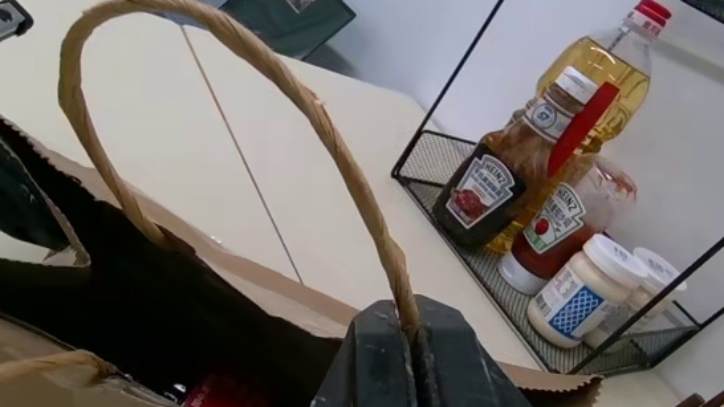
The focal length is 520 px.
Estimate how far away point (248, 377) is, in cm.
22.7
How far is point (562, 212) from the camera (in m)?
0.480
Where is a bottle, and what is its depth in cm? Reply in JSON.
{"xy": [504, 174], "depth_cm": 48.8}
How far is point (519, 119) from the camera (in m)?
0.481
